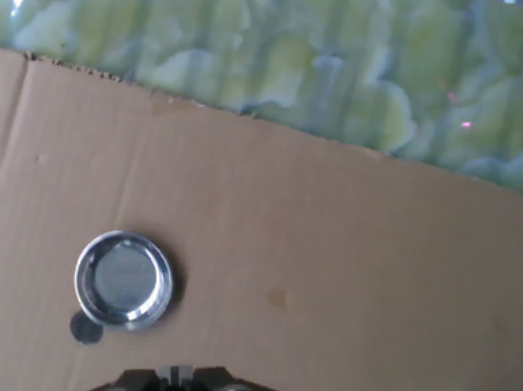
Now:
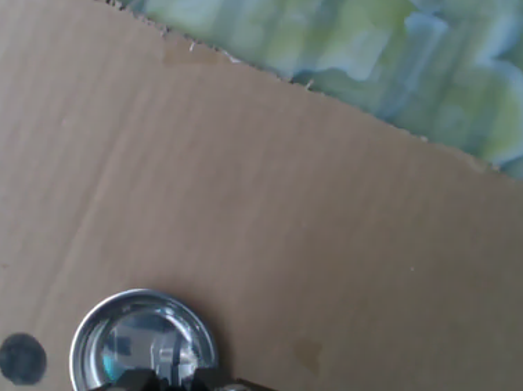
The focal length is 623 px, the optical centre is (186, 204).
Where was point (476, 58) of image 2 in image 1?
[365, 80]
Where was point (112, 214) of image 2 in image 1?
[132, 220]
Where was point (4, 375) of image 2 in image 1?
[76, 338]
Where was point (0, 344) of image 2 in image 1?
[70, 319]
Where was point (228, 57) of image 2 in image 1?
[196, 104]
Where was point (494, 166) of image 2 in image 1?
[386, 153]
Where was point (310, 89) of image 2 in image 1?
[254, 118]
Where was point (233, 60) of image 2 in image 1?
[199, 105]
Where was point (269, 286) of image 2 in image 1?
[243, 254]
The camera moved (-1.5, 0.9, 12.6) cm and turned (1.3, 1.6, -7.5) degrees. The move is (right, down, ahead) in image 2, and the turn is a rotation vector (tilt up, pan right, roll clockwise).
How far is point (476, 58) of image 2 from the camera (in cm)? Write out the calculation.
In image 1: (365, 80)
Lens distortion: small
Corrected for the turn = (365, 80) rotated by (-1.3, -1.6, 7.5) degrees = (359, 118)
Parallax in x = 359 - 476 = -117 px
Pixels from centre = 359 - 186 = 173 px
Depth = (focal length * move right - pixels from centre * move ahead) / parallax = (623 * (-1.5) - 173 * 12.6) / (-117) = (-934.5 - 2179.8) / (-117) = -3114.3 / (-117) = 26.6 cm
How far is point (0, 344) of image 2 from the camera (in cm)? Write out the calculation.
In image 1: (70, 319)
Lens distortion: small
Corrected for the turn = (70, 319) rotated by (-1.3, -1.6, 7.5) degrees = (36, 317)
Parallax in x = 36 - 0 = 36 px
Pixels from centre = 36 - 186 = -150 px
Depth = (focal length * move right - pixels from centre * move ahead) / parallax = (623 * (-1.5) - (-150) * 12.6) / 36 = (-934.5 - (-1890)) / 36 = 955.5 / 36 = 26.5 cm
